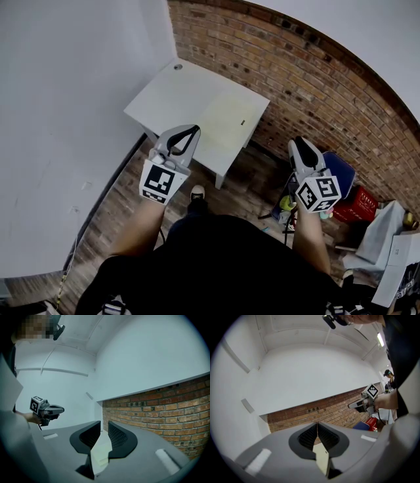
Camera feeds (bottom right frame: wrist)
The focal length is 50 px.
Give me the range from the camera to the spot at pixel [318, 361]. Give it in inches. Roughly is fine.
31 in

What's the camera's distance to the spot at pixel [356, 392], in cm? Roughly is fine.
101 cm

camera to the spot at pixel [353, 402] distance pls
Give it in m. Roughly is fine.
0.24 m

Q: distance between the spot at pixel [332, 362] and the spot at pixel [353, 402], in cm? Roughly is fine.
99 cm

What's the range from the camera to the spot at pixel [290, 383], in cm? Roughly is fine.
63 cm

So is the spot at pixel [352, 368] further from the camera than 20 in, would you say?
Yes

